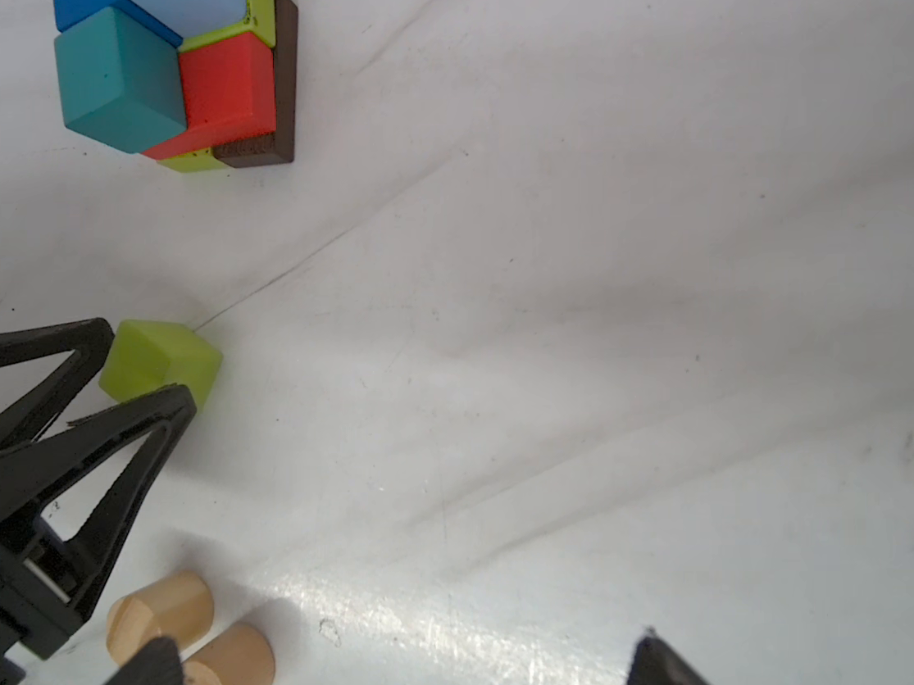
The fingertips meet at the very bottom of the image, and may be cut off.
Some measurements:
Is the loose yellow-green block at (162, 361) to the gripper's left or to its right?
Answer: left
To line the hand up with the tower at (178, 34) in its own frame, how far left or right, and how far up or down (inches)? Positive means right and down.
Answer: -3.1, -3.7
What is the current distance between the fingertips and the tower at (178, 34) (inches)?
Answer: 8.3
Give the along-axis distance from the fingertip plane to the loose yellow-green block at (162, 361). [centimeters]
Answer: 13.0
